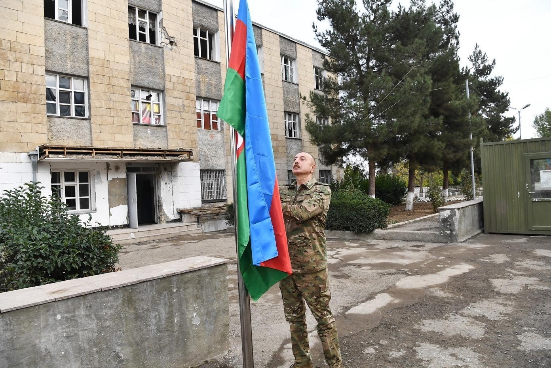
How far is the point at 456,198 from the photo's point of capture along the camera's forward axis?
29.4 metres

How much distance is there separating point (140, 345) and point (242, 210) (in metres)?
1.39

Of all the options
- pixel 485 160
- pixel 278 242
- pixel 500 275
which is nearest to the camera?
pixel 278 242

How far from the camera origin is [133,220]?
1438 cm

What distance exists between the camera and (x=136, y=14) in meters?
15.1

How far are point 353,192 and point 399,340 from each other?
11.0 metres

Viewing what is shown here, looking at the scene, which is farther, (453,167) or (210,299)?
(453,167)

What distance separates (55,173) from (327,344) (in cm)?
1278

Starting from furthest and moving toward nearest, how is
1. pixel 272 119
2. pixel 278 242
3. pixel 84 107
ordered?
pixel 272 119 → pixel 84 107 → pixel 278 242

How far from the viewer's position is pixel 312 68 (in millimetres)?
23359

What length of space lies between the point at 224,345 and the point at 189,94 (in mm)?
14347

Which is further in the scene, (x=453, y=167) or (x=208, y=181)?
(x=453, y=167)

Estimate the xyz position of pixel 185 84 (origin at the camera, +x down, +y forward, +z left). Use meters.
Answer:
(-4.27, 16.33, 3.89)

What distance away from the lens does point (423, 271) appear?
22.6 feet

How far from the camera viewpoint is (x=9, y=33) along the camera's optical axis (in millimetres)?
11680

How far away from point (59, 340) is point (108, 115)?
41.7 feet

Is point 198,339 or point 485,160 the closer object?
point 198,339

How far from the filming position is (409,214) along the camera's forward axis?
17.7m

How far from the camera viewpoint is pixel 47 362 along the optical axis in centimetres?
247

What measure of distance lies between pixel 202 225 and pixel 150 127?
177 inches

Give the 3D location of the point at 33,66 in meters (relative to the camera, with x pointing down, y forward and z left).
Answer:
(-3.76, 12.19, 7.77)

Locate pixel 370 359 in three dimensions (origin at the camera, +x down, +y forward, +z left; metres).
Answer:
(1.60, 3.46, -0.87)

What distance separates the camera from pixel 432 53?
60.7ft
